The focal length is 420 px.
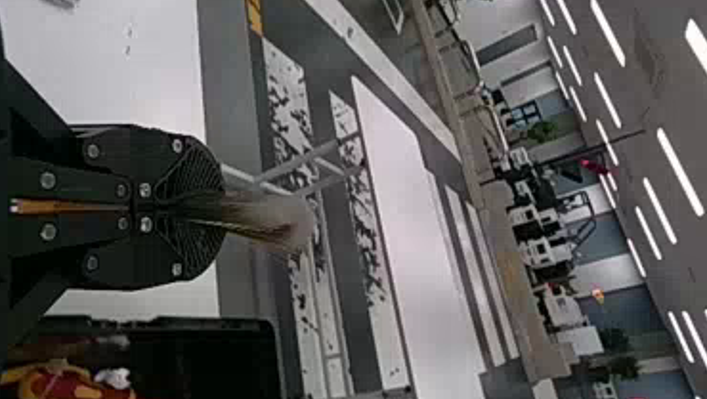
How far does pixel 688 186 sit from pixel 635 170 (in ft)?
8.950

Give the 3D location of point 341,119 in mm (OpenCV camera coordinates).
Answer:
(-93, -600, 3121)

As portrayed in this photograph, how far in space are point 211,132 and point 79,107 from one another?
134.6 cm

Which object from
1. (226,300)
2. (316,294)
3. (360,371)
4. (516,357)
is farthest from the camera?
(516,357)

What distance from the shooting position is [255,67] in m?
2.338

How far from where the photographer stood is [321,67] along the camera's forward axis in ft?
10.271

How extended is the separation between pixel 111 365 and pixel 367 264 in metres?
2.293

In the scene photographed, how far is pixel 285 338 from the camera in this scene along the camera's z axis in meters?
1.805

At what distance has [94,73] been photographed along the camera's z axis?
576 millimetres

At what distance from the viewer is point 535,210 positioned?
27.061ft

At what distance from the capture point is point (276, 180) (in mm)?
2142

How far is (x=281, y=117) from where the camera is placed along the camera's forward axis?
2398 millimetres

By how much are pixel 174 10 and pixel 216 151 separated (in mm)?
1115

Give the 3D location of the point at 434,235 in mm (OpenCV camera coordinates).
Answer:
(324, 146, 1655)

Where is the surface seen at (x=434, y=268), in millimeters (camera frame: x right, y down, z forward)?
(299, 254, 1523)

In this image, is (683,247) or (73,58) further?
(683,247)

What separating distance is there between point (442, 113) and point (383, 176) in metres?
5.609

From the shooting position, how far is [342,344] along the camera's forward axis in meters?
1.789

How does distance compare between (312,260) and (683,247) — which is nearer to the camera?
(312,260)

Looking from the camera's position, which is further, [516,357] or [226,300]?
[516,357]

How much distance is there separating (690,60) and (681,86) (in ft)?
1.740

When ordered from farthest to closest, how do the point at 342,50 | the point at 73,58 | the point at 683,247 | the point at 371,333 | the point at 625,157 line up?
the point at 625,157 > the point at 683,247 > the point at 342,50 > the point at 371,333 > the point at 73,58

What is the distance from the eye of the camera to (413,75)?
5.786 meters
